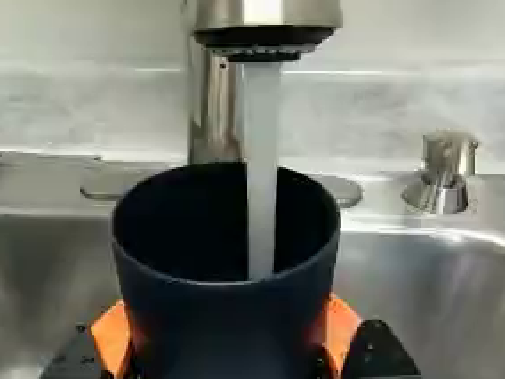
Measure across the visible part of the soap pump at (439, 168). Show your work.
Actual size ≈ 6.8 cm
Endpoints: (432, 212), (447, 130)
Size in the image = √((447 - 432)² + (212 - 130)²) = 83 px
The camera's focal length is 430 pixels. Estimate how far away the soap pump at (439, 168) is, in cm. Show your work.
Depth = focal length × actual size / size in the image = 430 × 6.8 / 83 = 35.2 cm
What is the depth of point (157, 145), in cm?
46.4
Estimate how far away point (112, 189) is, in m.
0.40
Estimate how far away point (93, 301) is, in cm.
41.4
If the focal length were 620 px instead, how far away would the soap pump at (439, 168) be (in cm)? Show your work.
Depth = focal length × actual size / size in the image = 620 × 6.8 / 83 = 50.8 cm
